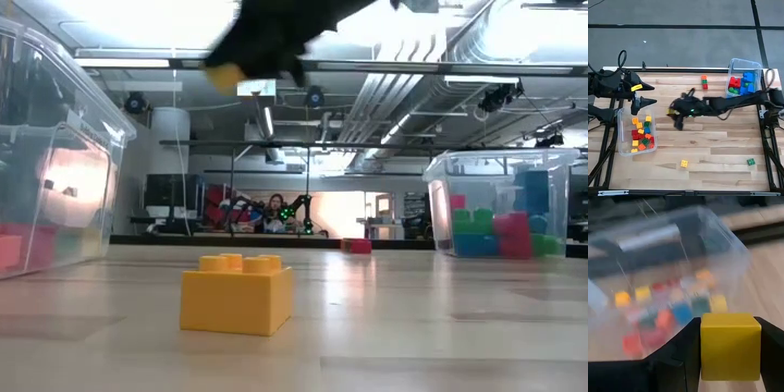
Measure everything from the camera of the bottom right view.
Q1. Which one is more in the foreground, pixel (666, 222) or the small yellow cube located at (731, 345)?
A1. The small yellow cube located at (731, 345) is closest.

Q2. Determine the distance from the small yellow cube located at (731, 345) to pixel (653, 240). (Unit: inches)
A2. It's about 12.0 in.

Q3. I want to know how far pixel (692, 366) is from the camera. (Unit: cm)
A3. About 7.2 cm from the camera.

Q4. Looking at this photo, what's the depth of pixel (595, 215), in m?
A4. Depth: 2.780 m.

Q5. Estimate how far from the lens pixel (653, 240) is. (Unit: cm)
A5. It's 35.2 cm away.

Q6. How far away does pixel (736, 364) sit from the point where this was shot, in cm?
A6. Maybe 9.1 cm.

